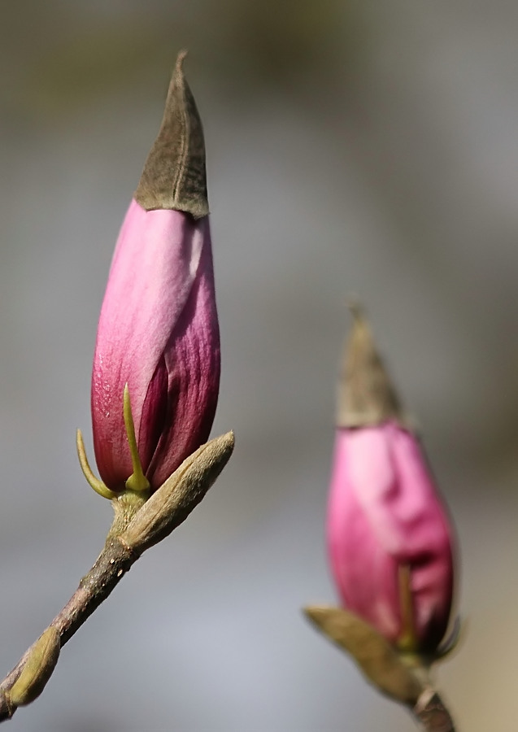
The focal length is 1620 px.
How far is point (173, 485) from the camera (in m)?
0.280
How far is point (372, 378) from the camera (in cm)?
26.1
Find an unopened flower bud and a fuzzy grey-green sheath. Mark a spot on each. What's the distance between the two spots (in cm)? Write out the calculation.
Unopened flower bud: at (159, 317), depth ≈ 28.4 cm
Fuzzy grey-green sheath: at (176, 155), depth ≈ 28.4 cm
Offset across the image ≈ 2.8 cm
Depth offset = 28.4 - 28.4 = 0.0 cm
Straight-line distance = sqrt(offset across the image^2 + depth offset^2) = sqrt(2.8^2 + 0.0^2) = 2.8 cm
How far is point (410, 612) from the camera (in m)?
0.260
